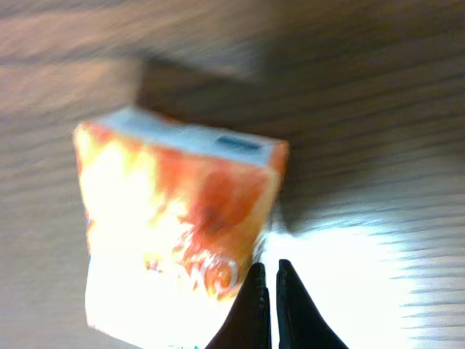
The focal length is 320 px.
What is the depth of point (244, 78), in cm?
9.4
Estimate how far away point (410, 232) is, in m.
0.100
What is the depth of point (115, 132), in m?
0.088
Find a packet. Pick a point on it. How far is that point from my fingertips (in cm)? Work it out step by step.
Where the fingertips would meet: pixel (263, 288), depth ~ 9.5 cm
Packet: pixel (180, 179), depth ~ 8.5 cm
Ahead = object depth - fingertip depth = 8.5 - 9.5 = -1.0 cm
Right of the fingertips ~ -2.2 cm
Down from the fingertips ~ -3.3 cm
Straight-line distance = sqrt(ahead**2 + right**2 + down**2) = sqrt((-1.0)**2 + (-2.2)**2 + (-3.3)**2) = 4.1 cm
